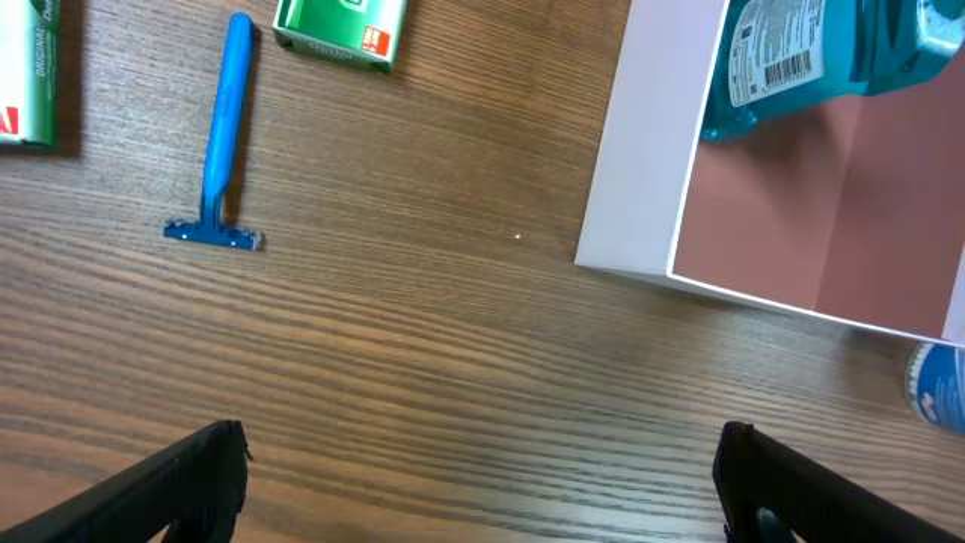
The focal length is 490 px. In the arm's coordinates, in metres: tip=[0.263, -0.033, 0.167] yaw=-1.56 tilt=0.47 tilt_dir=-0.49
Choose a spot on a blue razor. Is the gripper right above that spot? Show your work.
Blue razor: at (205, 231)
Where the gripper would land: (403, 316)
Gap right in the picture ≈ -0.097 m
Gap up in the picture ≈ 0.045 m
Picture right, in the arm's axes = (cos(yaw), sin(yaw)) = (cos(-1.56), sin(-1.56)) = (0.011, -1.000)
Picture up, in the arm's axes = (-sin(yaw), cos(yaw)) = (1.000, 0.011)
Move = gap right * picture right + gap up * picture up = -0.097 * (0.011, -1.000) + 0.045 * (1.000, 0.011) = (0.044, 0.097) m
Goal = tip + move = (0.263, -0.033) + (0.044, 0.097) = (0.307, 0.064) m
Distance to move = sqrt(0.044^2 + 0.097^2) = 0.107 m
Lined up (within 0.02 m)? 0.107 >= 0.02, so no
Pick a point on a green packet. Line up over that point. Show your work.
Green packet: at (35, 50)
Where the gripper would land: (403, 316)
Gap right in the picture ≈ -0.158 m
Gap up in the picture ≈ 0.122 m
Picture right, in the arm's axes = (cos(yaw), sin(yaw)) = (cos(-1.56), sin(-1.56)) = (0.011, -1.000)
Picture up, in the arm's axes = (-sin(yaw), cos(yaw)) = (1.000, 0.011)
Move = gap right * picture right + gap up * picture up = -0.158 * (0.011, -1.000) + 0.122 * (1.000, 0.011) = (0.120, 0.159) m
Goal = tip + move = (0.263, -0.033) + (0.120, 0.159) = (0.383, 0.126) m
Distance to move = sqrt(0.120^2 + 0.159^2) = 0.199 m
Lined up before the move (within 0.02 m)? 0.199 >= 0.02, so no
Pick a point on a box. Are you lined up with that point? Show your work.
Box: at (347, 30)
Where the gripper would land: (403, 316)
Gap right in the picture ≈ -0.028 m
Gap up in the picture ≈ 0.141 m
Picture right, in the arm's axes = (cos(yaw), sin(yaw)) = (cos(-1.56), sin(-1.56)) = (0.011, -1.000)
Picture up, in the arm's axes = (-sin(yaw), cos(yaw)) = (1.000, 0.011)
Move = gap right * picture right + gap up * picture up = -0.028 * (0.011, -1.000) + 0.141 * (1.000, 0.011) = (0.141, 0.030) m
Goal = tip + move = (0.263, -0.033) + (0.141, 0.030) = (0.404, -0.003) m
Distance to move = sqrt(0.141^2 + 0.030^2) = 0.144 m
Lined up (within 0.02 m)? 0.144 >= 0.02, so no
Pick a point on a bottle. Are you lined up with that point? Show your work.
Bottle: at (808, 52)
Where the gripper would land: (403, 316)
Gap right in the picture ≈ 0.176 m
Gap up in the picture ≈ 0.129 m
Picture right, in the arm's axes = (cos(yaw), sin(yaw)) = (cos(-1.56), sin(-1.56)) = (0.011, -1.000)
Picture up, in the arm's axes = (-sin(yaw), cos(yaw)) = (1.000, 0.011)
Move = gap right * picture right + gap up * picture up = 0.176 * (0.011, -1.000) + 0.129 * (1.000, 0.011) = (0.131, -0.175) m
Goal = tip + move = (0.263, -0.033) + (0.131, -0.175) = (0.394, -0.208) m
Distance to move = sqrt(0.131^2 + (-0.175)^2) = 0.219 m
Lined up (within 0.02 m)? 0.219 >= 0.02, so no
